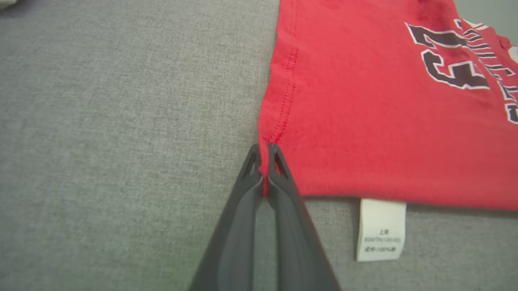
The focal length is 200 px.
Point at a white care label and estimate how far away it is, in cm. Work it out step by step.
Location: (382, 213)
Edge pixels: (379, 260), (384, 200)
Size in pixels = √((384 − 379)² + (260 − 200)²) = 60 px
Real size ≈ 2.9 cm
Distance from the camera = focal length × real size / size in pixels = 200 × 2.9 / 60 = 9.7 cm
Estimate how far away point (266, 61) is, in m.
0.140
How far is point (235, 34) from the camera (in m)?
0.149
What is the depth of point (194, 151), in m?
0.100
